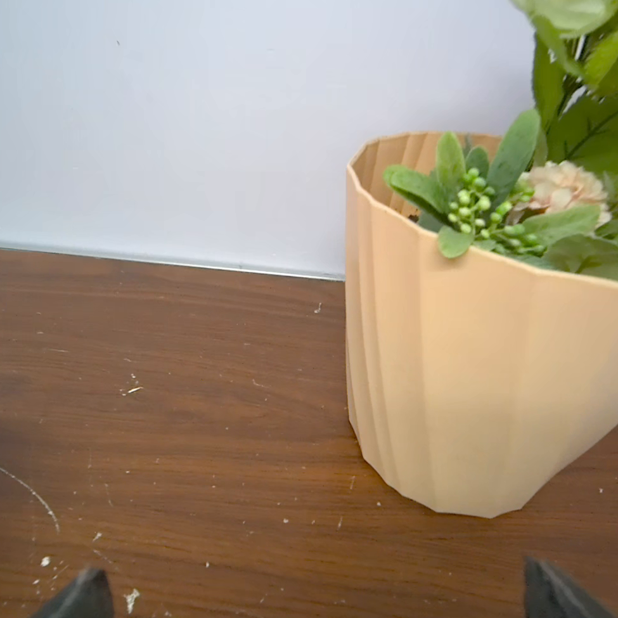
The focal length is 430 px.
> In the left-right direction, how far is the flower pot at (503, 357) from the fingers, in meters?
0.085 right
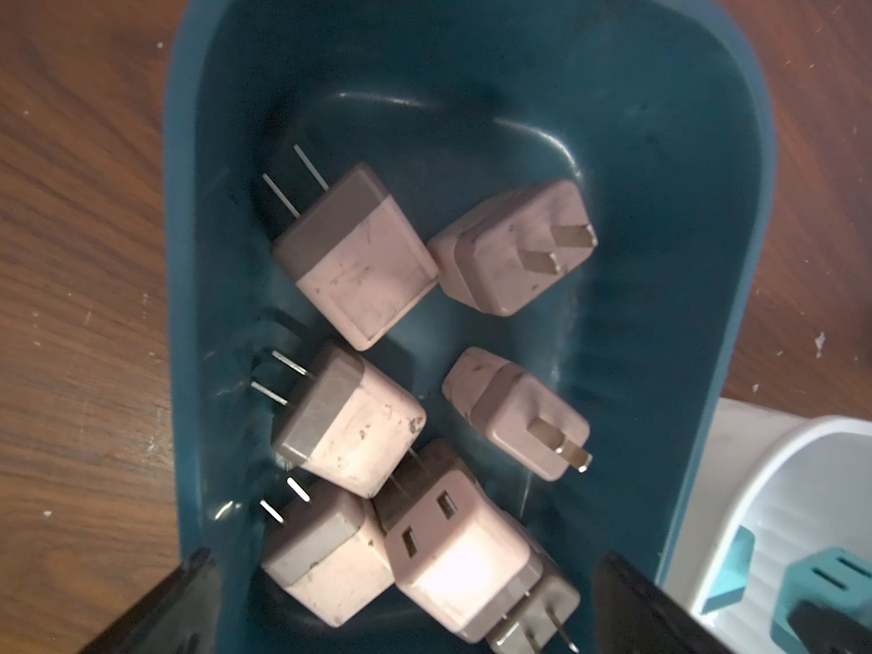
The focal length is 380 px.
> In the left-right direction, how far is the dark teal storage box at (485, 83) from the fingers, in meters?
0.030 right
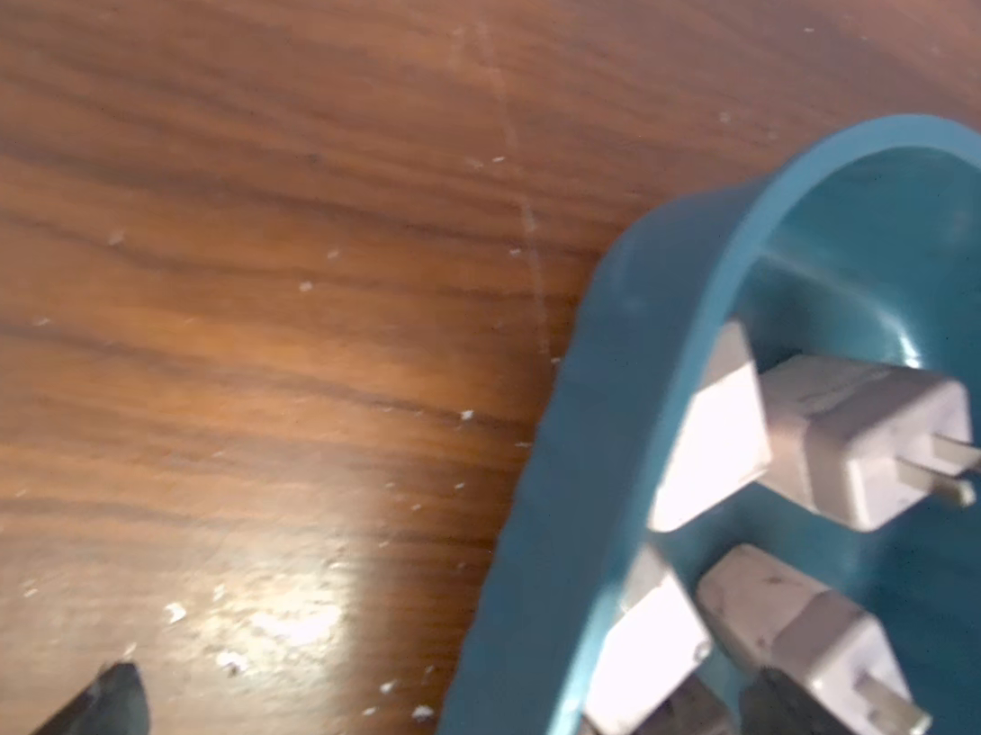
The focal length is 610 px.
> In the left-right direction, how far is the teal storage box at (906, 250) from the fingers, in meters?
0.130 right
